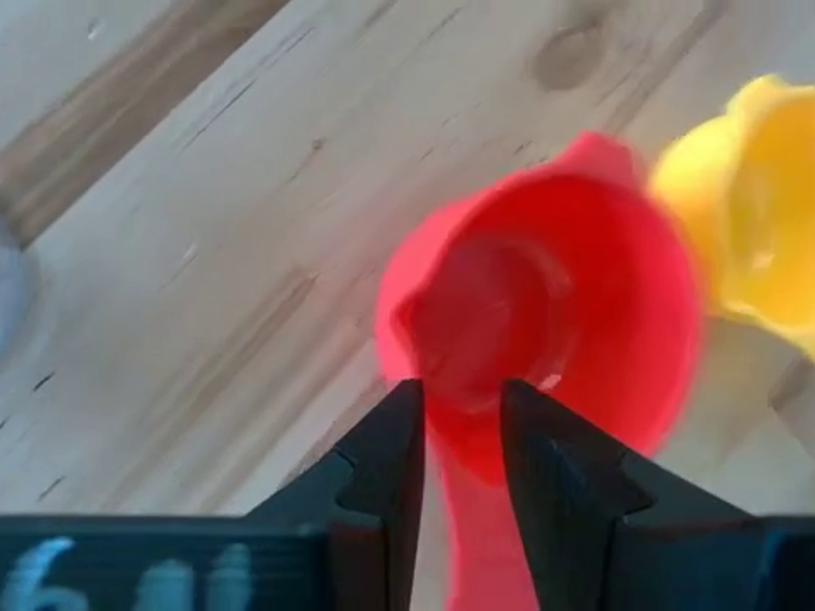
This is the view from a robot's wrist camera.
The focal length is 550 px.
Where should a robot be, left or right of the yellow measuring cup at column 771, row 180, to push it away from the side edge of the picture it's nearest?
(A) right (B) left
(A)
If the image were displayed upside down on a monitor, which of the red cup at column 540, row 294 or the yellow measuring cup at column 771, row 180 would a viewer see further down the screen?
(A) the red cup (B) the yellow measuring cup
(B)
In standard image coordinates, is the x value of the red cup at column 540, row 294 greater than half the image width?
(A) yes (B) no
(A)
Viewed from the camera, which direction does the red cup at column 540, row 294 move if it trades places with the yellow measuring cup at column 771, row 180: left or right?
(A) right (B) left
(A)
